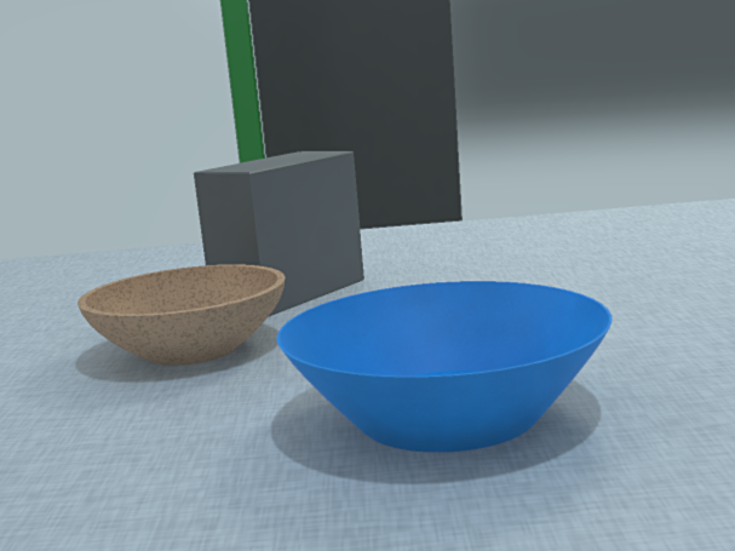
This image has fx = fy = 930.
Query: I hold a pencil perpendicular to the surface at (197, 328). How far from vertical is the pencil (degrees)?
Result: 59
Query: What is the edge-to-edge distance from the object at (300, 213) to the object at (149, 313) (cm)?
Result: 1.1
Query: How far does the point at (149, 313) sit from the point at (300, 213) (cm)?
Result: 10.7
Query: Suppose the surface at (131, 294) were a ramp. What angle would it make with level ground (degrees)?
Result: 62
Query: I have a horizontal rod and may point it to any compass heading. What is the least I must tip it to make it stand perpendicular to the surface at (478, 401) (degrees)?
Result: 35
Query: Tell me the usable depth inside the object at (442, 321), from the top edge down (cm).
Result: 3.3
